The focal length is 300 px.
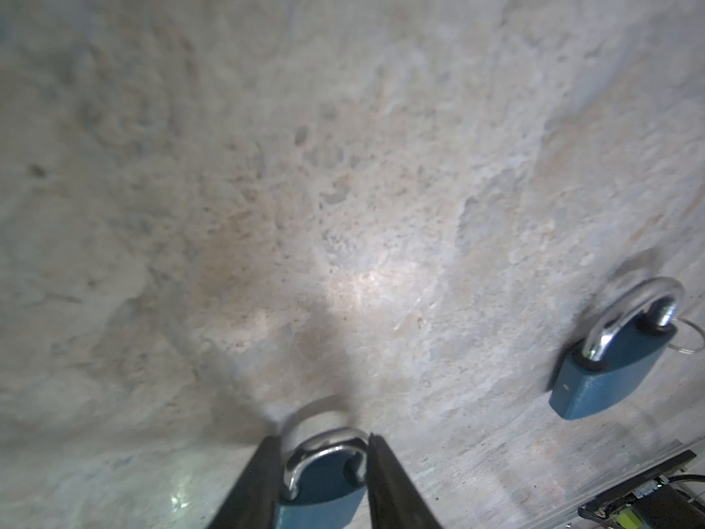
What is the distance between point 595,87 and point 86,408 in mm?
131

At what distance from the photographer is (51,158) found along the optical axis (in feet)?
0.129

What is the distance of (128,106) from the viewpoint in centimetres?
4.0

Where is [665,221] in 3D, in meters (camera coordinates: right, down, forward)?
(0.105, -0.013, 0.111)

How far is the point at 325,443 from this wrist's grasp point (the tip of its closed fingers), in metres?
0.003

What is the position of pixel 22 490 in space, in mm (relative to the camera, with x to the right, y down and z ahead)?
(-86, 55, 66)

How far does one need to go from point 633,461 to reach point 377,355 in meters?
0.509

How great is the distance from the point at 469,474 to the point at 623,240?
0.161 m

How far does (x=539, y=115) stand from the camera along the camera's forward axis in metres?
0.069

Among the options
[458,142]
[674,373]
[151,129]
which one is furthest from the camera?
[674,373]

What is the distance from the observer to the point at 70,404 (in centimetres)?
5.9

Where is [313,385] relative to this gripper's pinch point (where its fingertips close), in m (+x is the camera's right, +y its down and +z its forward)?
(-0.003, -0.021, -0.003)

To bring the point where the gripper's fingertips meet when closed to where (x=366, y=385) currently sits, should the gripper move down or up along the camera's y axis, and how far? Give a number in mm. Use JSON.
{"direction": "up", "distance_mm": 18}

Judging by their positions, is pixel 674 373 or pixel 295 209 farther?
pixel 674 373

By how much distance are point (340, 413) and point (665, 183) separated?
120mm

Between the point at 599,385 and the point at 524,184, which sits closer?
the point at 524,184

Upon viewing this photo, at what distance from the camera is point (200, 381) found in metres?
0.070

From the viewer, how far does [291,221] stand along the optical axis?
0.058 meters

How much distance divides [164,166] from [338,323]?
5.1cm

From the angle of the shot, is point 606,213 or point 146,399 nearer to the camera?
point 146,399

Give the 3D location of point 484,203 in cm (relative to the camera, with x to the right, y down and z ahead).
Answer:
(3.1, -1.3, 7.6)

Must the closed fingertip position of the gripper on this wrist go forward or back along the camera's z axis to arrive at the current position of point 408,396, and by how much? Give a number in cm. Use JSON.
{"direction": "forward", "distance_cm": 2.1}

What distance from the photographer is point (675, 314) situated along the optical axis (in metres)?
0.128

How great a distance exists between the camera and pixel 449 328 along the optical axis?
98 mm

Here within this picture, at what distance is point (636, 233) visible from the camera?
108 mm

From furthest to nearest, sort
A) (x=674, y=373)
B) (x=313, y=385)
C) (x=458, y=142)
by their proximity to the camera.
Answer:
(x=674, y=373) > (x=313, y=385) > (x=458, y=142)

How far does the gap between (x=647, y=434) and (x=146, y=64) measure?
48.3cm
